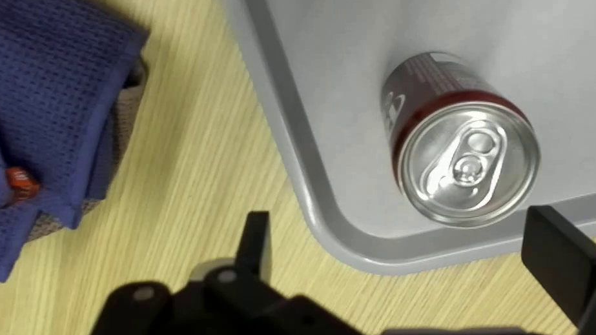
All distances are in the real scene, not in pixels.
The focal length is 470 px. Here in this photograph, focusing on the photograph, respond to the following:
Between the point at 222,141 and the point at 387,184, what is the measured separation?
108mm

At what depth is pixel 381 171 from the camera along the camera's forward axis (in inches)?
11.69

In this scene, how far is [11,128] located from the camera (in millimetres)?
255

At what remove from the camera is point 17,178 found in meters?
0.259

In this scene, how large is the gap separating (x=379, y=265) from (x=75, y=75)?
21.1 cm

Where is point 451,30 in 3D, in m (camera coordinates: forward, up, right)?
(0.260, 0.075, 0.084)

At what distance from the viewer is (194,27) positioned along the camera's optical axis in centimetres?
27.8

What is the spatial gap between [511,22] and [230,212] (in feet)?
0.675

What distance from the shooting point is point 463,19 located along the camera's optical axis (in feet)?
0.842

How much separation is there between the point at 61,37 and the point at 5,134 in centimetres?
6.2

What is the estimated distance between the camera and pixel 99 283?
1.182 ft

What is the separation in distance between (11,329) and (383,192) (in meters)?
0.324

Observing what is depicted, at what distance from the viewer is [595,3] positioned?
245 mm

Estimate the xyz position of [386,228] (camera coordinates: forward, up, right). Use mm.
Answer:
(310, -40, 59)

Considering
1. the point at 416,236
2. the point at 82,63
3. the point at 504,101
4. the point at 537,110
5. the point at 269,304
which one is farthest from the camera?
the point at 416,236

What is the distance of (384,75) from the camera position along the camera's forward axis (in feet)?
0.898

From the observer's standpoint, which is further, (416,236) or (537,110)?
(416,236)

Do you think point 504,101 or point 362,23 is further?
point 362,23

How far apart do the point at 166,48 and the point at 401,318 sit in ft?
0.799

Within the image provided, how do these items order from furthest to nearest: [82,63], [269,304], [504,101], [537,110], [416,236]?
1. [416,236]
2. [537,110]
3. [82,63]
4. [504,101]
5. [269,304]

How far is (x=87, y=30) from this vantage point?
0.251 m

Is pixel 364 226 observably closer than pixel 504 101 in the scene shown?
No

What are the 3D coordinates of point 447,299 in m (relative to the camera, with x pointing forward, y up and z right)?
(0.329, -0.093, 0.106)
